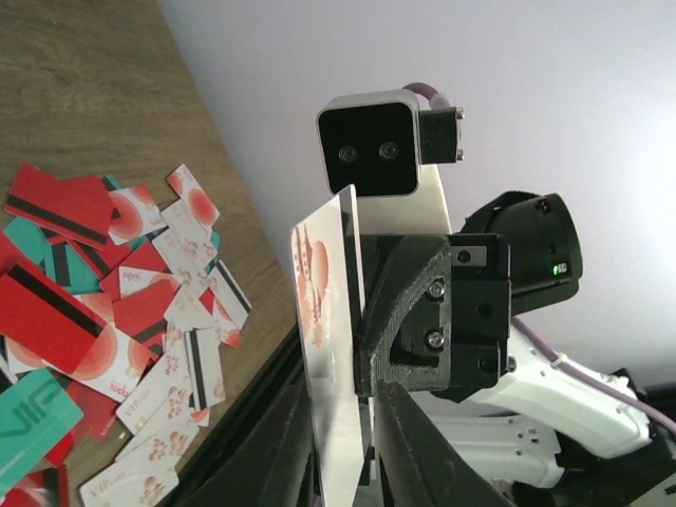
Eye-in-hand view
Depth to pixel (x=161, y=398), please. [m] Around 0.40 meters.
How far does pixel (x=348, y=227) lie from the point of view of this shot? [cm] Around 11 centimeters.
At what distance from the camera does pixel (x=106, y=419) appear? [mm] Around 348 millimeters.
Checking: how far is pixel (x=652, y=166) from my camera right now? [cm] Around 60 centimeters.
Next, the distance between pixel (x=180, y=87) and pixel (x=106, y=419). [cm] Around 47 centimeters.
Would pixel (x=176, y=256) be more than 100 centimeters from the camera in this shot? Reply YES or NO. NO.
